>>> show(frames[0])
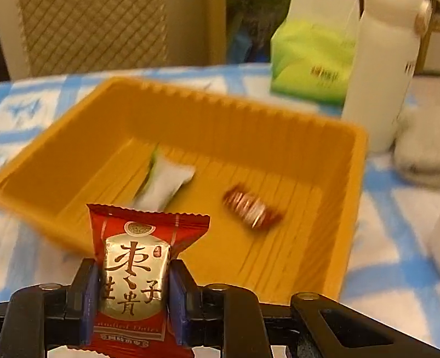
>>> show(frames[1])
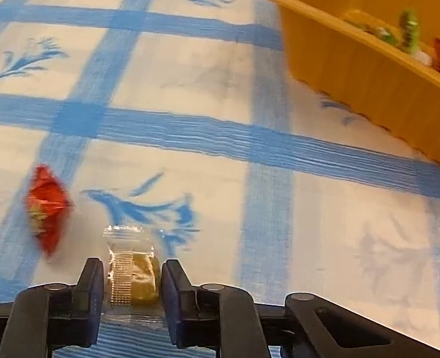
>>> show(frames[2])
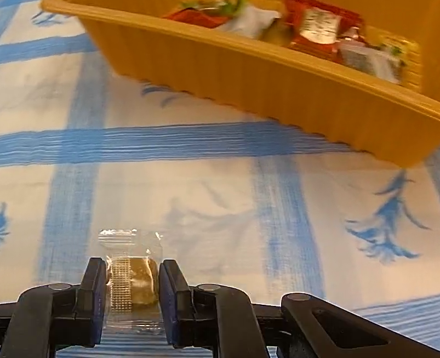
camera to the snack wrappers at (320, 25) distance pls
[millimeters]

Around 268 mm

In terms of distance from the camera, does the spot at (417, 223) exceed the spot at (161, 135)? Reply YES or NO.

NO

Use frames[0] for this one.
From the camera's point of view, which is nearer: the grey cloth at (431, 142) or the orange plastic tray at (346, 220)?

The orange plastic tray

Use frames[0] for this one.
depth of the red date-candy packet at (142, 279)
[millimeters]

Around 132 mm

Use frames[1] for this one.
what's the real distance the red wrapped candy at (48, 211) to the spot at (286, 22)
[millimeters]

Around 175 mm

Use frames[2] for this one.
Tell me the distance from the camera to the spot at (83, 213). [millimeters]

Around 203 mm

